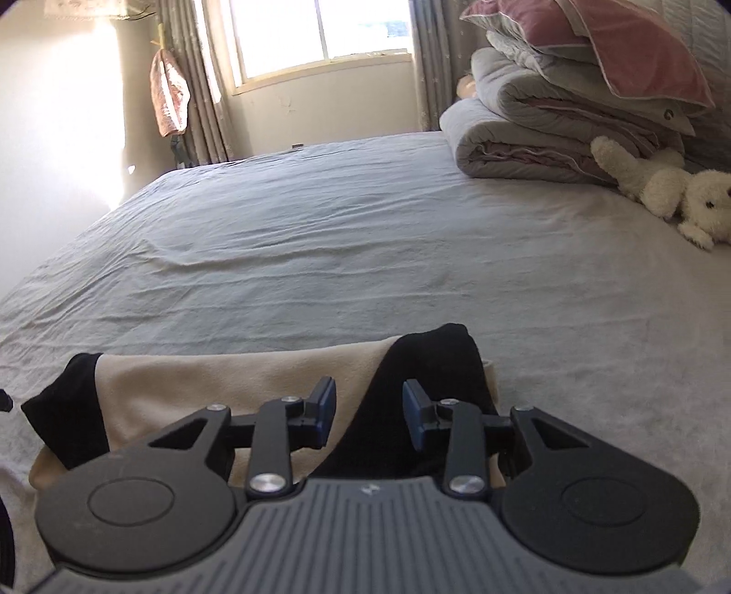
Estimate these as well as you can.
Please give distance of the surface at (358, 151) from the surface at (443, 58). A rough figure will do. Looks like 1.4 metres.
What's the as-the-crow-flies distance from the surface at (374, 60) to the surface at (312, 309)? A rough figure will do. They're about 2.3 metres apart.
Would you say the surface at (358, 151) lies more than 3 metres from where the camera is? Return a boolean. False
